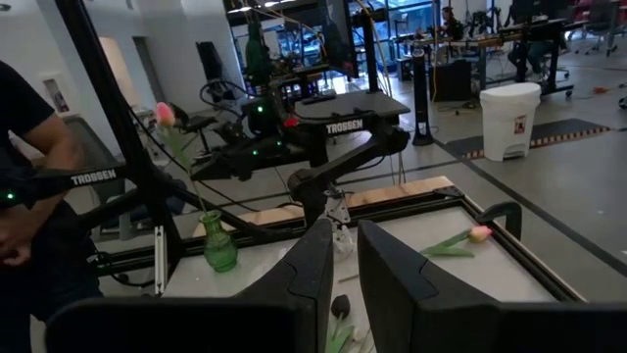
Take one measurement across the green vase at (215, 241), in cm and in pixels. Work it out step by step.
Actual span ~ 13.7 cm
Edge pixels: (203, 214), (229, 270)
Span in pixels = sqrt((229 - 203)**2 + (270 - 214)**2) = 62 px
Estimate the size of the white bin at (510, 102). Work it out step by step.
Actual span ~ 63.4 cm
Edge pixels: (510, 85), (515, 156)
Span in pixels = sqrt((515 - 510)**2 + (156 - 85)**2) = 71 px
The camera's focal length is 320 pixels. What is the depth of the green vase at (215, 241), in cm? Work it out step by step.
Distance from the camera = focal length * actual span / span in pixels = 320 * 13.7 / 62 = 70.7 cm
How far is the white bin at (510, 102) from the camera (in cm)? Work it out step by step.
Distance from the camera = focal length * actual span / span in pixels = 320 * 63.4 / 71 = 285.7 cm
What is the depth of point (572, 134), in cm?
314.8
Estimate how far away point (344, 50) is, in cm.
119.5
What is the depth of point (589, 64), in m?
5.23
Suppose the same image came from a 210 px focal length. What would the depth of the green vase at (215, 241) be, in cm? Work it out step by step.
Distance from the camera = focal length * actual span / span in pixels = 210 * 13.7 / 62 = 46.4 cm
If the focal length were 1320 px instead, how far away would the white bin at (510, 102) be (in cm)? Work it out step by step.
Distance from the camera = focal length * actual span / span in pixels = 1320 * 63.4 / 71 = 1178.7 cm
